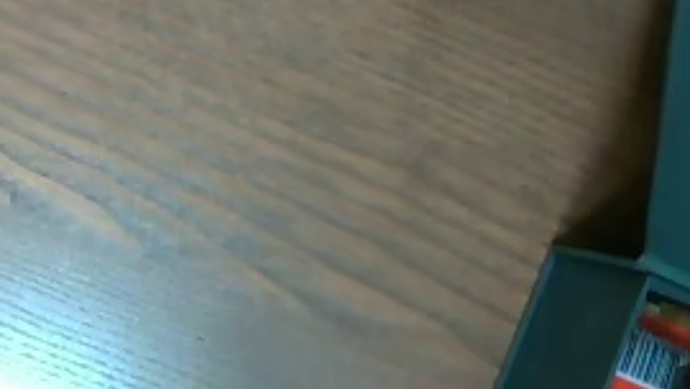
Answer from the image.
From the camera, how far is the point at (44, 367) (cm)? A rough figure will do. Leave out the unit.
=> 34
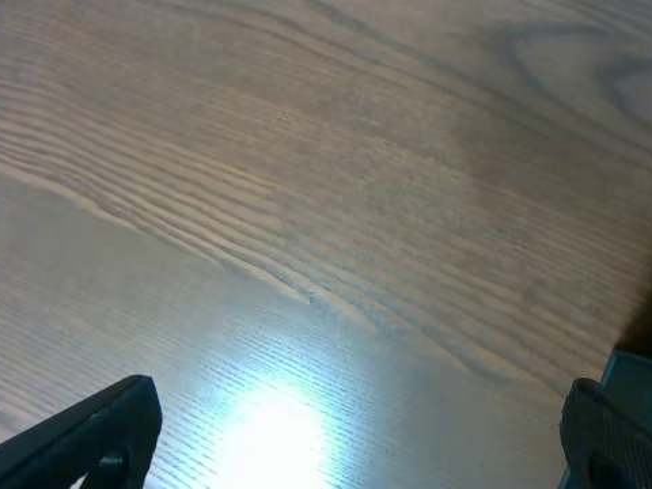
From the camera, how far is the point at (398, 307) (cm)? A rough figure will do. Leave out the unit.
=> 34
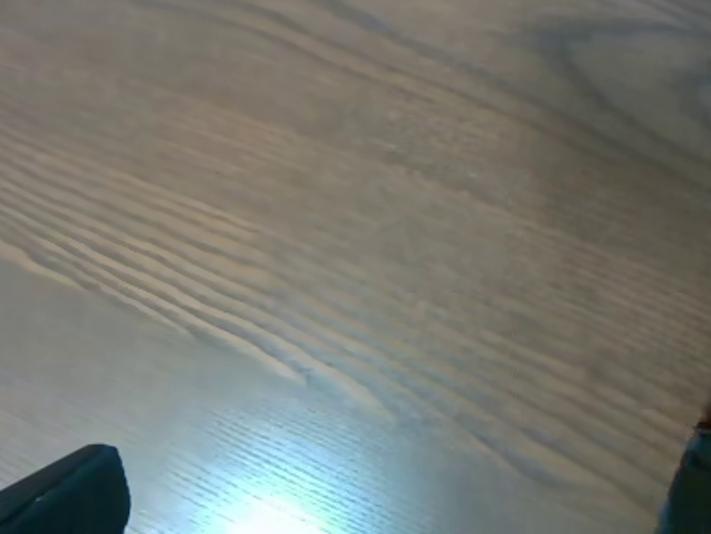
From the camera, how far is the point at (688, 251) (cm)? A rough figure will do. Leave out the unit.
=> 34
